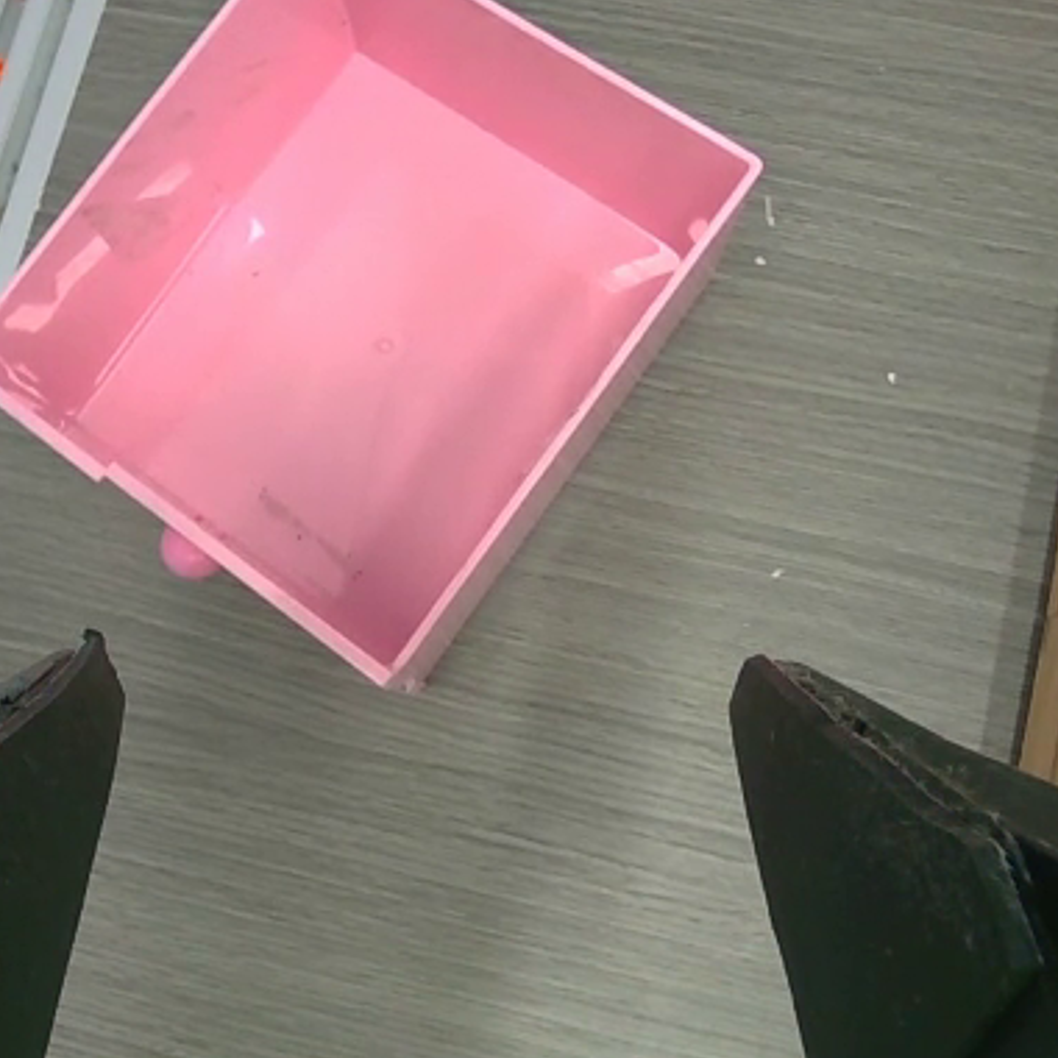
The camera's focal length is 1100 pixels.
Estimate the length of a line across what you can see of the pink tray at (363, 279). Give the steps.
Actual span ≈ 18.3 cm
Edge pixels: (164, 545), (535, 30)
Apparent span = √((535 - 164)² + (545 - 30)²) = 635 px
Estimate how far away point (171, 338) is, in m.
0.36
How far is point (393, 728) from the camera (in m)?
0.34
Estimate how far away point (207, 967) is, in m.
0.33
